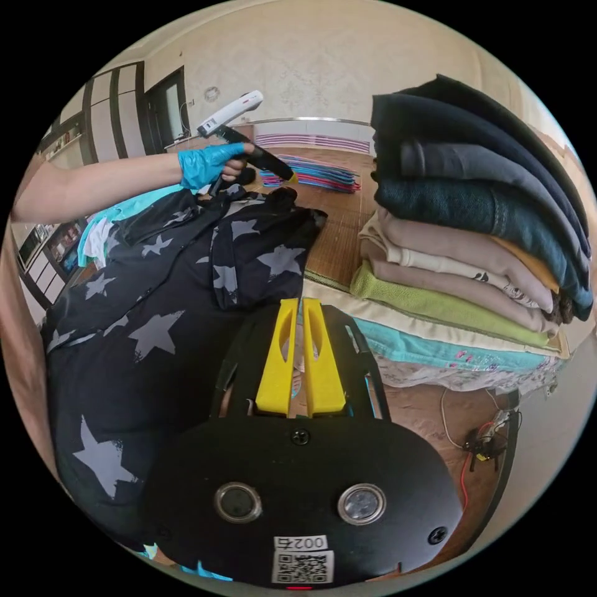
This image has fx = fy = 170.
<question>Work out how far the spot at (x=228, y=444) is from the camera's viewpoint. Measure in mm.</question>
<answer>40 mm</answer>
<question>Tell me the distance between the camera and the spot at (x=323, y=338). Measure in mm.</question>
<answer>86 mm</answer>
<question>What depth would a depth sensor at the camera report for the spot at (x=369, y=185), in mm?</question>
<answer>605 mm</answer>
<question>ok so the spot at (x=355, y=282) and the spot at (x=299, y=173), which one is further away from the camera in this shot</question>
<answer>the spot at (x=299, y=173)</answer>
